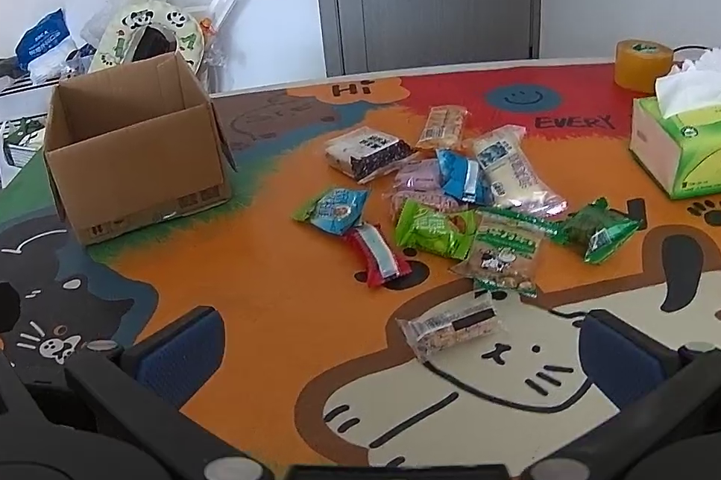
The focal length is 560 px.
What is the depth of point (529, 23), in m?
2.160
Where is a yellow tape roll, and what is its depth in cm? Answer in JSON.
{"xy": [641, 62], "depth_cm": 65.2}
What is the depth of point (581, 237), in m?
0.390
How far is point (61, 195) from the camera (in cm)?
40.4
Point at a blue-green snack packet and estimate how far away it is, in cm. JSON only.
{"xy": [335, 214], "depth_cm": 44.1}
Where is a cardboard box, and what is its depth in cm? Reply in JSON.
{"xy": [136, 147], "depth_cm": 42.2}
